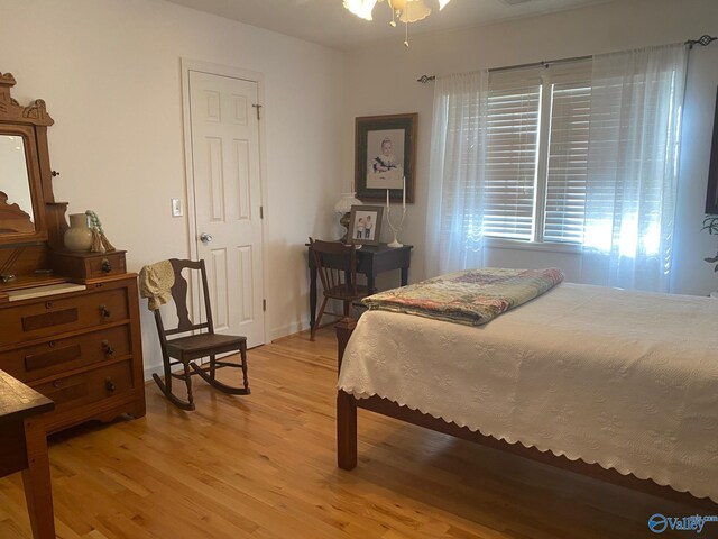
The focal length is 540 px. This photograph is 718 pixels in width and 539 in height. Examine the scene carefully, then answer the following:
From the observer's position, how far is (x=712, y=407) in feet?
5.31

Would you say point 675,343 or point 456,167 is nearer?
point 675,343

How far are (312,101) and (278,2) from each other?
3.88ft

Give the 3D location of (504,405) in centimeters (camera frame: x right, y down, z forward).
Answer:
(54, 51, 201)

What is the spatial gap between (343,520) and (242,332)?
2360 mm

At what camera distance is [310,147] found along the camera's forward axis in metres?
4.75

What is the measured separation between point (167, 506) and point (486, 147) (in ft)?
10.6

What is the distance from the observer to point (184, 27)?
363 cm

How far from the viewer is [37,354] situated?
2.62 m

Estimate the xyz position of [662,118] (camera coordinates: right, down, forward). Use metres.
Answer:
(1.93, -0.96, 3.42)

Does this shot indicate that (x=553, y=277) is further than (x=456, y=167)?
No

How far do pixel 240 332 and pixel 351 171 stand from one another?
1.85 m

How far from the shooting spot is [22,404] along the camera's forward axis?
1.31 metres

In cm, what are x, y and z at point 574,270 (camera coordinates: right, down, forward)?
(157, 0, 391)

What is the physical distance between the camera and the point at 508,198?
164 inches

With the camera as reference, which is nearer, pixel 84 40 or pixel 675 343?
pixel 675 343

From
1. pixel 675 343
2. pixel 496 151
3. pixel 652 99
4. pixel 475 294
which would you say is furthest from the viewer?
pixel 496 151

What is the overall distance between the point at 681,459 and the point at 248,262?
10.7 ft

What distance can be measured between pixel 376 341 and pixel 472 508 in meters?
0.79

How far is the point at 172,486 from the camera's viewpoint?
240 cm

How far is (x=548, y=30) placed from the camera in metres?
3.85

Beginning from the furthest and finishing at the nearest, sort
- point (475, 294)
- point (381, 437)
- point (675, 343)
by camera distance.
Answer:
point (381, 437) → point (475, 294) → point (675, 343)

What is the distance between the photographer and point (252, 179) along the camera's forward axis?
13.9 ft
